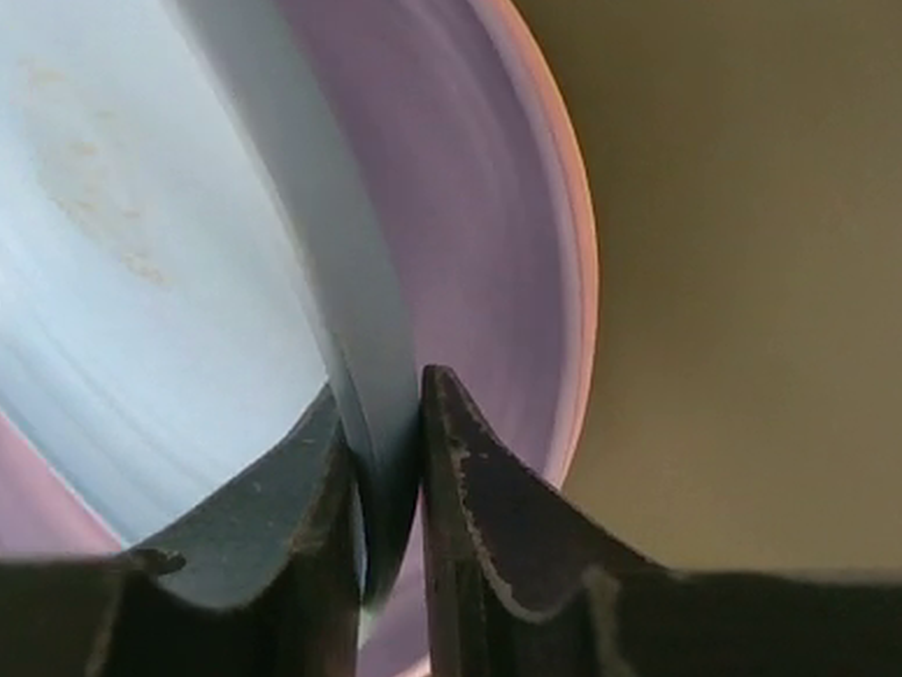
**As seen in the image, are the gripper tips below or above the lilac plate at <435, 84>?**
below

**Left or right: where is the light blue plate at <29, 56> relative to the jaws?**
left

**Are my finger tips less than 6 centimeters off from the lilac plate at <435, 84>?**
nope

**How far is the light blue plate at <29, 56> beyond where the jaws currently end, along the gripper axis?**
about 47 millimeters

